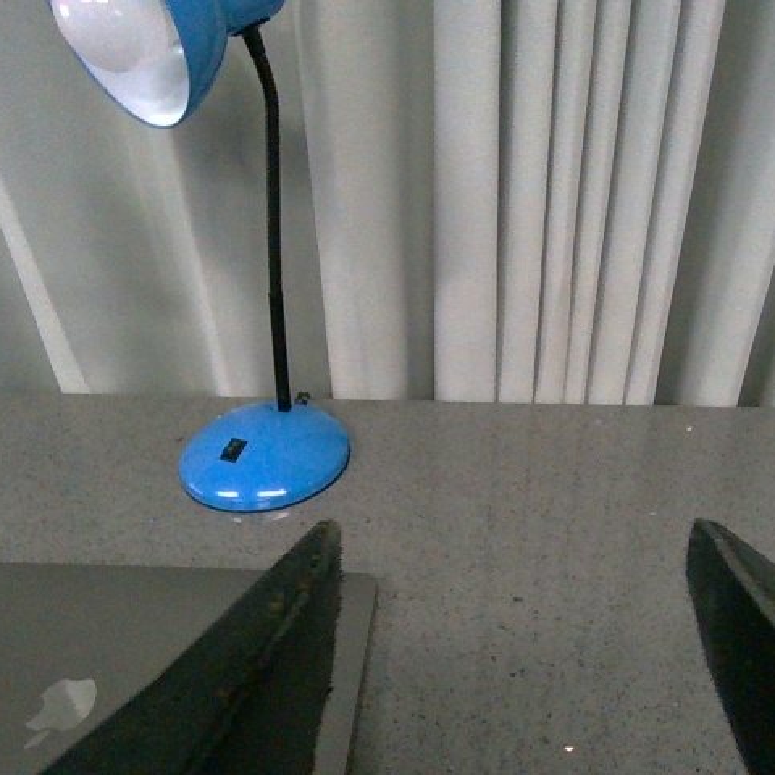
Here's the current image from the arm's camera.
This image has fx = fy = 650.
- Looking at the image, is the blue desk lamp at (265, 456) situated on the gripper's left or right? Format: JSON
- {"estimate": "left"}
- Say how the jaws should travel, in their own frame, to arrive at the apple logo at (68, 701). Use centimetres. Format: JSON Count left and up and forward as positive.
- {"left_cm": 21.3, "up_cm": -24.2, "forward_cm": 13.6}
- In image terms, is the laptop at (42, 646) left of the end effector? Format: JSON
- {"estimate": true}
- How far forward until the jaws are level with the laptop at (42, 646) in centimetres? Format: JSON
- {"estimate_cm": 17.1}
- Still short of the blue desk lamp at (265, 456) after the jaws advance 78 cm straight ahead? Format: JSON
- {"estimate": false}
